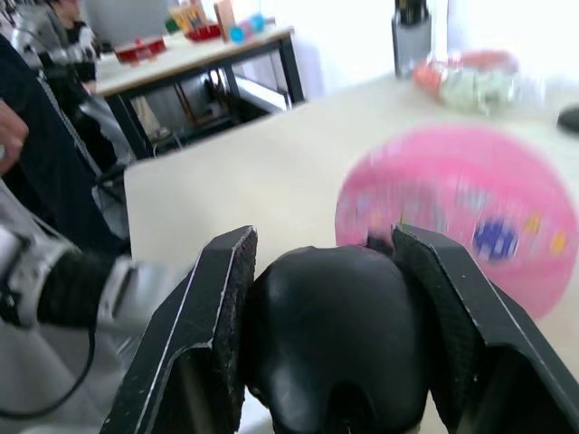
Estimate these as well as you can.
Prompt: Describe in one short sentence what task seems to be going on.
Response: A gripper seems to be holding or handling a rounded black object over a table.

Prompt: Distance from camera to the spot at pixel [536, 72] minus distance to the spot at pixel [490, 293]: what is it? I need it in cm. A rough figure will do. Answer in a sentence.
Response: The camera's distance to the spot at pixel [536, 72] is greater than its distance to the spot at pixel [490, 293] by 47cm.

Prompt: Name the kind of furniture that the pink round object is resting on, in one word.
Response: Table

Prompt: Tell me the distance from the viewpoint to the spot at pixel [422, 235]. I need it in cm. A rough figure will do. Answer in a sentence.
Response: The spot at pixel [422, 235] lies at roughly 8cm from the camera.

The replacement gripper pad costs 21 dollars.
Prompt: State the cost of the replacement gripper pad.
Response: 21 dollars

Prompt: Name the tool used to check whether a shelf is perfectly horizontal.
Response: A spirit level

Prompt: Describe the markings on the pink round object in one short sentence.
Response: It has a colorful printed design with blue, white and yellow patches.

